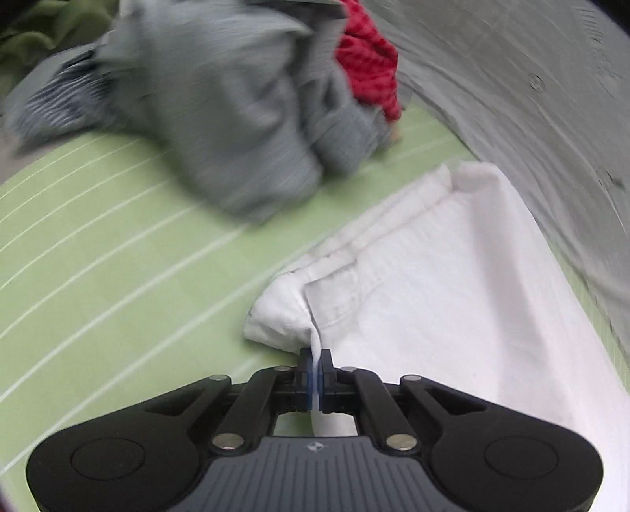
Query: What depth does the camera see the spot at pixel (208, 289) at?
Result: 7 inches
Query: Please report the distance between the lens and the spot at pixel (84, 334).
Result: 5 inches
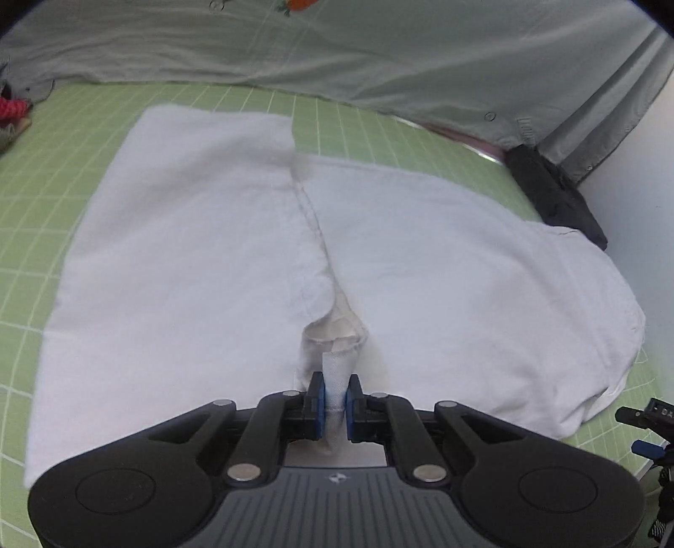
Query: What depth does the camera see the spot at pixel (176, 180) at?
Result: 8 inches
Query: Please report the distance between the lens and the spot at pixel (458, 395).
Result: 8 inches
